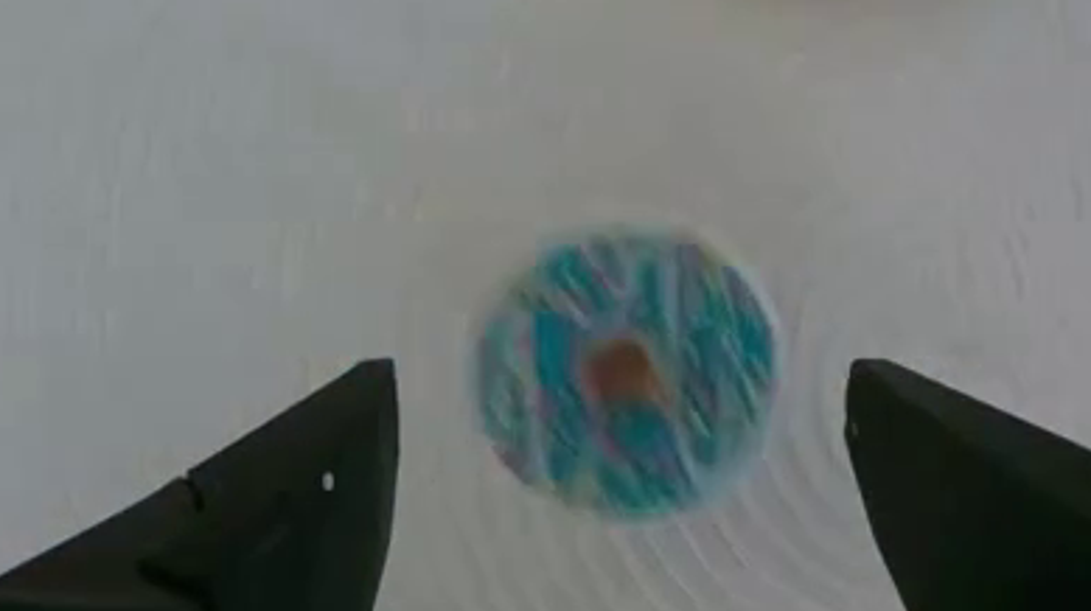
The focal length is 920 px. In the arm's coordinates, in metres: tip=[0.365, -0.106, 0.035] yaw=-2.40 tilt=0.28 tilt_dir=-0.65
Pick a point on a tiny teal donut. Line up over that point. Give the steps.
Tiny teal donut: pixel (626, 371)
Where the gripper would land: (617, 333)
Gap right in the image: about 0.001 m
Gap up in the image: about -0.006 m
Image right, in the arm's axes = (cos(yaw), sin(yaw)) = (cos(-2.40), sin(-2.40)) = (-0.737, -0.675)
Image up, in the arm's axes = (-sin(yaw), cos(yaw)) = (0.675, -0.737)
Move = gap right * image right + gap up * image up = 0.001 * (-0.737, -0.675) + (-0.006) * (0.675, -0.737) = (-0.005, 0.004) m
Target = tip + move = (0.365, -0.106) + (-0.005, 0.004) = (0.360, -0.102) m
Distance to move = sqrt((-0.005)^2 + 0.004^2) = 0.006 m
Lined up to begin with (within 0.02 m)? 0.006 < 0.02, so yes
